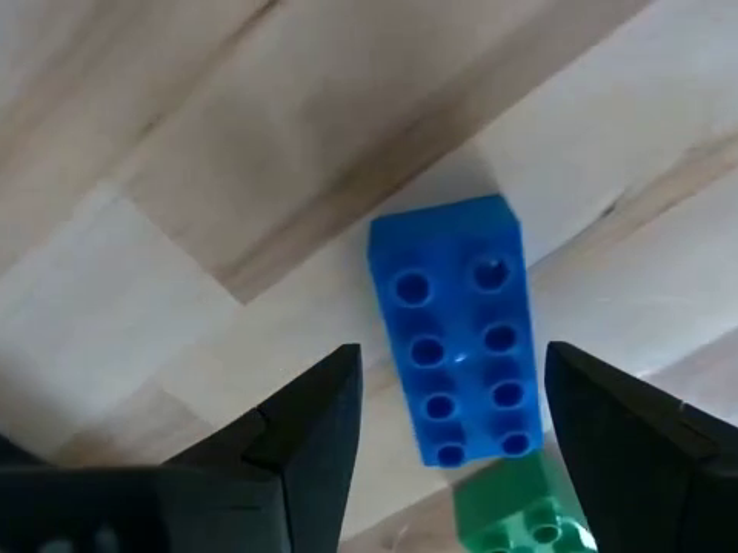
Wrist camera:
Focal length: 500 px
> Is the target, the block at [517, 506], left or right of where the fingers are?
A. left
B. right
B
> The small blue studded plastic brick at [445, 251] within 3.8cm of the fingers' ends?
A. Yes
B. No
A
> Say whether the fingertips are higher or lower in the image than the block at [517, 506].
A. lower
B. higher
B
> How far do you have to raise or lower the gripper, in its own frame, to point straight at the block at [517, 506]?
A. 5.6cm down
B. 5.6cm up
A
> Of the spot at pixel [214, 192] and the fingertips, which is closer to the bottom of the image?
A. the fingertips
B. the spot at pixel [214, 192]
A
